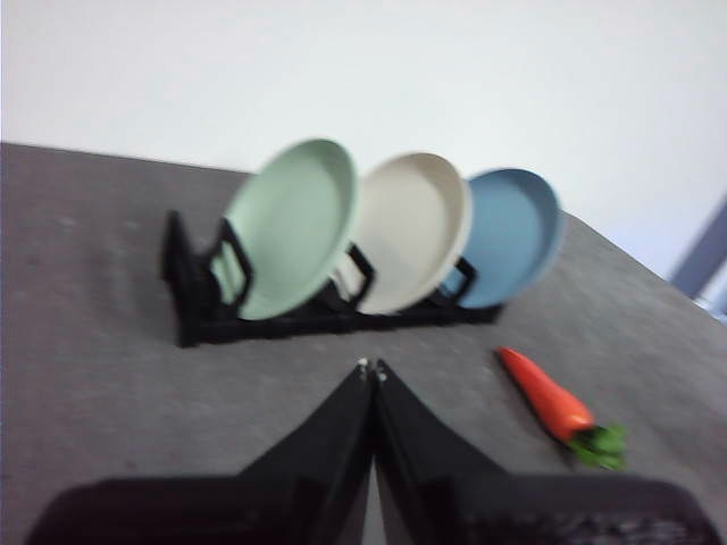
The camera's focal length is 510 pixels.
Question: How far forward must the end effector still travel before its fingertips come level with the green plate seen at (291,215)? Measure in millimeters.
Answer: About 427 millimeters

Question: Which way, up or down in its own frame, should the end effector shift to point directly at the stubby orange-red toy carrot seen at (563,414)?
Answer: Down

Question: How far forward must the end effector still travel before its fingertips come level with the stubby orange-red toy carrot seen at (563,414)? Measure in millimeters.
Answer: About 307 millimeters

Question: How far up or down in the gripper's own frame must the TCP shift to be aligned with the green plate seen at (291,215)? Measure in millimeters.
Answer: Down 64 millimeters

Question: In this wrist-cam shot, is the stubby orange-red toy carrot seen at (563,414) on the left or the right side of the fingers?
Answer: Right

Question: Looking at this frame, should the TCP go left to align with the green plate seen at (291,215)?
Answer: Yes

